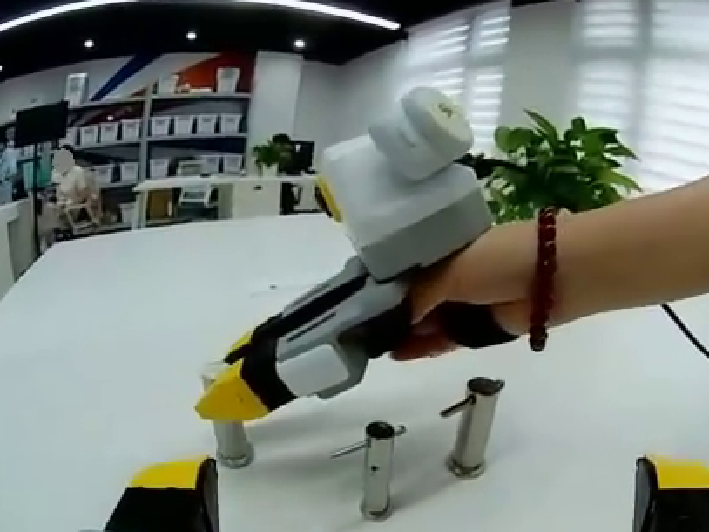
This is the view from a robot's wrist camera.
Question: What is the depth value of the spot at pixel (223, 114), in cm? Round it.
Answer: 464cm.

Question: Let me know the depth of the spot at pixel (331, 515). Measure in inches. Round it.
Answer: 7in.

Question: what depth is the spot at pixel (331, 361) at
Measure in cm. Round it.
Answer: 16cm.

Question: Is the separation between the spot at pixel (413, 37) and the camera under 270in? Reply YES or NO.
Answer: YES.

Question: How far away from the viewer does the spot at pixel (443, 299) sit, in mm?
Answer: 166mm.

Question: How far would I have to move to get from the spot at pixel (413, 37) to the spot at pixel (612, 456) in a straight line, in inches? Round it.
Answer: 185in.

